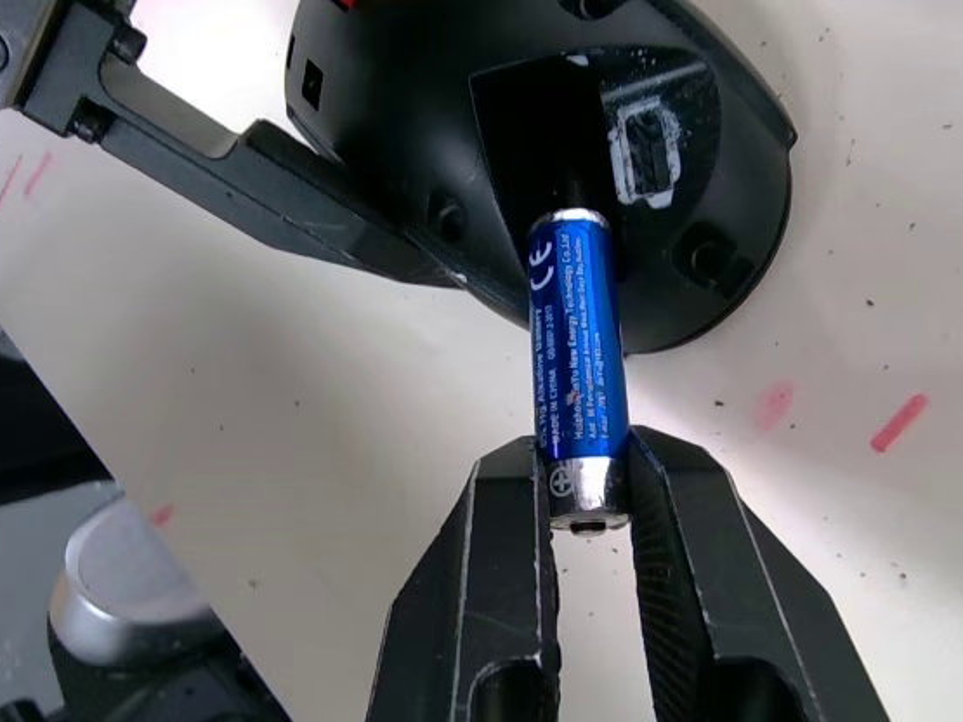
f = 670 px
I need the width of the battery.
=> In reality, the battery is 1.3 cm wide.
How long is the battery, measured along its longest visible side?
=> In real life, the battery is about 5.1 cm long.
